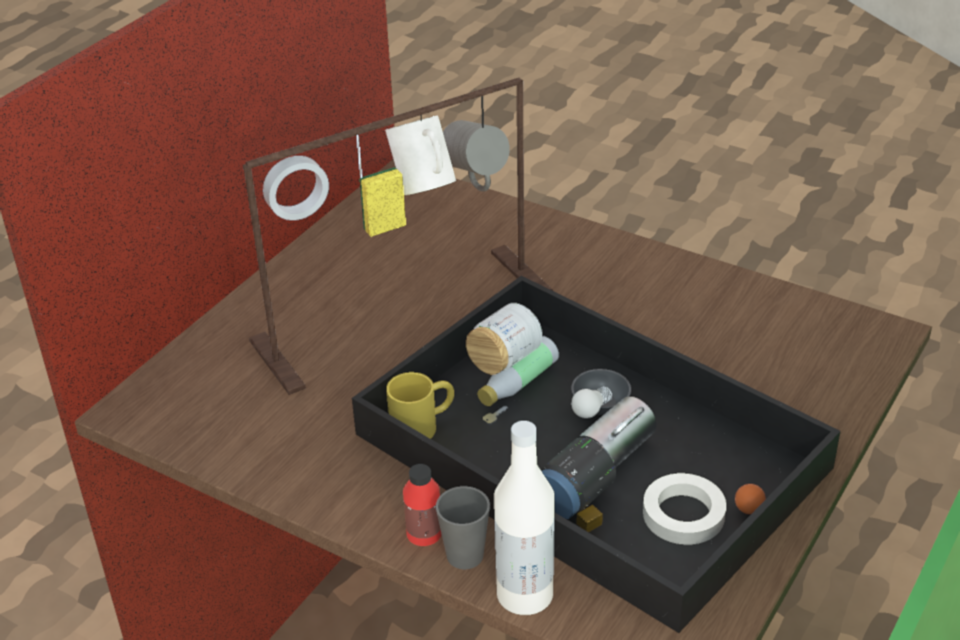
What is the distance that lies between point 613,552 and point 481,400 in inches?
16.36

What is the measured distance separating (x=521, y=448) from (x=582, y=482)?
0.267 m

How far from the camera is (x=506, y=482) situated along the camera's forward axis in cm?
174.1

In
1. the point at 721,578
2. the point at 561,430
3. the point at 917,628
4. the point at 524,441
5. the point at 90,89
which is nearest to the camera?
the point at 917,628

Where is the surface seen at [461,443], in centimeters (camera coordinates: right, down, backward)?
(-2.8, 18.8, -211.2)

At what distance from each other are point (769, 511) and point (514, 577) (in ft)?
1.221

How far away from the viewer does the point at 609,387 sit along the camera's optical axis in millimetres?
2190

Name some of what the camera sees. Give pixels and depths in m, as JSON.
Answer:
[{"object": "mug", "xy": [476, 149], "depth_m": 2.232}]

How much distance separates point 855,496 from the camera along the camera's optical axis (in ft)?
10.567

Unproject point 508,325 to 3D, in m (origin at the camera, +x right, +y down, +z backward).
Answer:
(0.044, 0.008, -2.129)

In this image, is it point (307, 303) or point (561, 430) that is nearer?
point (561, 430)

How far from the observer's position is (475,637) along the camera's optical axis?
2927mm

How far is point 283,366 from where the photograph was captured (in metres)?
2.252

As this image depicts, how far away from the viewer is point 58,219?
201.1 centimetres

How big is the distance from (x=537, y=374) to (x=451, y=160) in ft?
1.258

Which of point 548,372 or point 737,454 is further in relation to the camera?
point 548,372

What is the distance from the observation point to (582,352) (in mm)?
2275

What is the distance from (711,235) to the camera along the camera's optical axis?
4060mm
